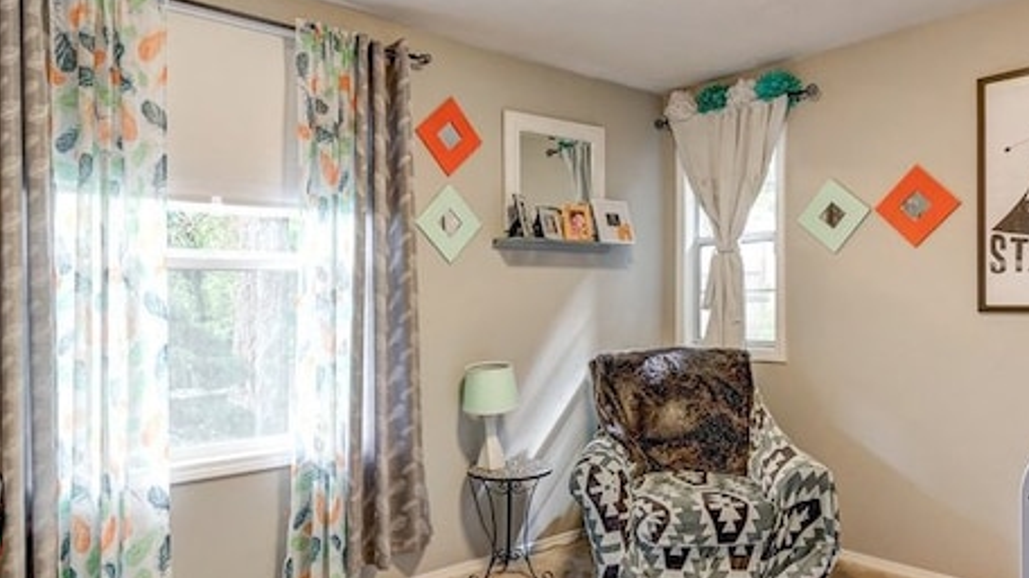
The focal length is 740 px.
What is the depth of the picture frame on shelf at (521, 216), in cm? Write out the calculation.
Endpoints: (520, 194), (519, 238)
Real span ~ 21.0 cm
Span in pixels = sqrt((520 - 519)**2 + (238 - 194)**2) = 44 px
Distance from the camera = focal length * real span / span in pixels = 740 * 21.0 / 44 = 353.2 cm
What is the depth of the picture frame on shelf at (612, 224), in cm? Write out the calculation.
Endpoints: (612, 199), (612, 244)
Real span ~ 23.4 cm
Span in pixels = 244 - 199 = 45 px
Distance from the camera = focal length * real span / span in pixels = 740 * 23.4 / 45 = 384.8 cm
